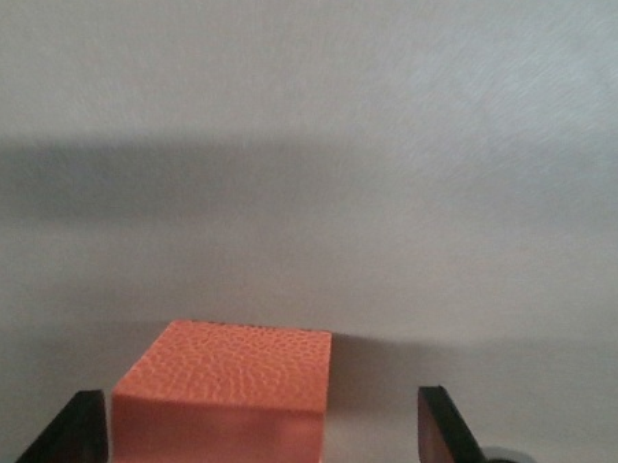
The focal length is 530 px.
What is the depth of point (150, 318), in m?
0.20
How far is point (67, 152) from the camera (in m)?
0.19
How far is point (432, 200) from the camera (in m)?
0.19
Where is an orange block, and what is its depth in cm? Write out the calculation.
Position in the image: (221, 406)
Edges: (111, 422), (322, 433)
Apparent size = sqrt((322 - 111)^2 + (433 - 422)^2) = 211 px
Actual size ≈ 5.5 cm
Depth = focal length * actual size / apparent size = 530 * 5.5 / 211 = 13.8 cm
